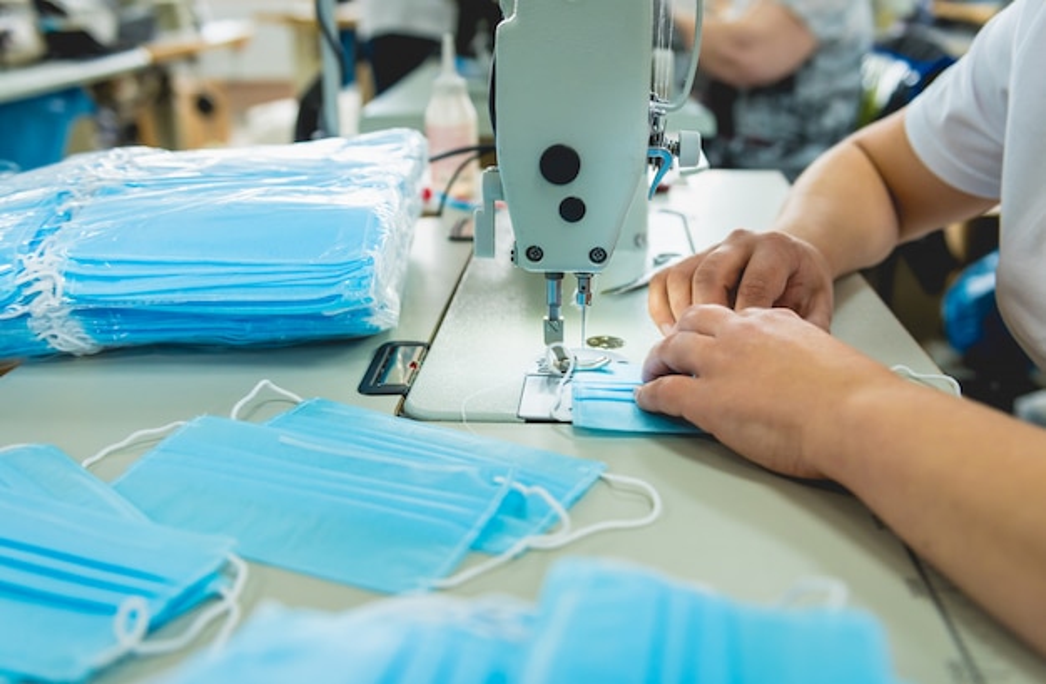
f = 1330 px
How long is the blue surgical mask @ 318,500 at its longest point?
0.17 m

Taking depth into account, what's the distance between the white elastic ear loop @ 562,530 and the blue surgical mask @ 318,500?
0.12 m

